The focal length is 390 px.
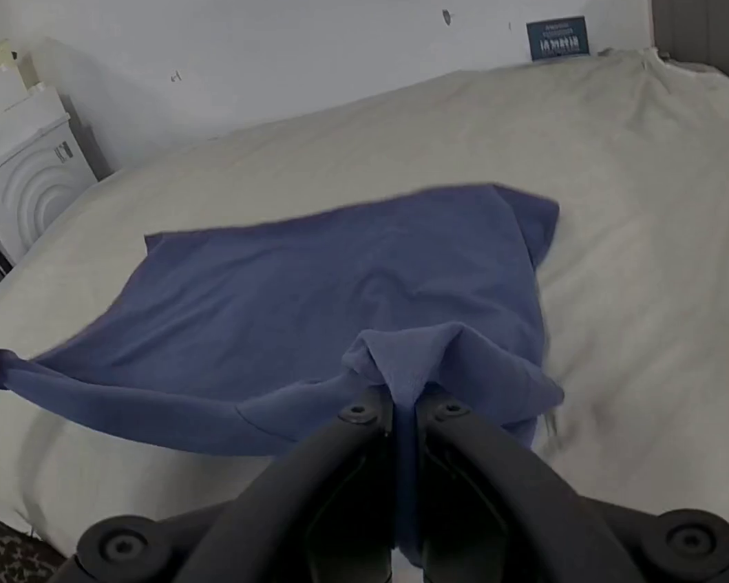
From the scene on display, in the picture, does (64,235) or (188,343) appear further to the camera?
(64,235)

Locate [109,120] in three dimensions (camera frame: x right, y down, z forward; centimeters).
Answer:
(-114.8, -68.0, 137.8)

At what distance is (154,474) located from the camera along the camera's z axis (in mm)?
329

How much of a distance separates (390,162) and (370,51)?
611mm

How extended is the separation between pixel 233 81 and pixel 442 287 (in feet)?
3.87

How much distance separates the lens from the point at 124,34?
3.566 ft

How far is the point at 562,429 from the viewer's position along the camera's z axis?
0.25m

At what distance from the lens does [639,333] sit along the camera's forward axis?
269mm

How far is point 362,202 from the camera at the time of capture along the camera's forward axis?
1.757ft

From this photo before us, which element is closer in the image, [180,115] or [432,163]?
[432,163]

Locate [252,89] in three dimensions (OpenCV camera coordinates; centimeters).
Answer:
(-39.4, -65.7, 115.9)

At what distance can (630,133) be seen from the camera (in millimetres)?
449

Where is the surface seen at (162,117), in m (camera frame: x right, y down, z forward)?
(-0.815, -0.640, 1.311)

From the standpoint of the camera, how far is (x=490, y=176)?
0.49 metres

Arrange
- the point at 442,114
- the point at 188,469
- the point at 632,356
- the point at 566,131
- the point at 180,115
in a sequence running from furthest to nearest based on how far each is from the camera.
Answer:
the point at 180,115, the point at 442,114, the point at 566,131, the point at 188,469, the point at 632,356

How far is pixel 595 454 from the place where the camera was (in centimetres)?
22.6

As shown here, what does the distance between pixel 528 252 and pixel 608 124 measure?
326mm

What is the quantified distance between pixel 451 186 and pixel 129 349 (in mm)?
457

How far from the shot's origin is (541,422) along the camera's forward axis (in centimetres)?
26.0

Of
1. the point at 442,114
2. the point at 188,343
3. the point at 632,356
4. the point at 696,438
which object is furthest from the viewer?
the point at 442,114

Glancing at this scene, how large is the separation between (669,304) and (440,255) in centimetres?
22.8

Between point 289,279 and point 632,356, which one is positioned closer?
point 632,356

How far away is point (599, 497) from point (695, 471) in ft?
0.23
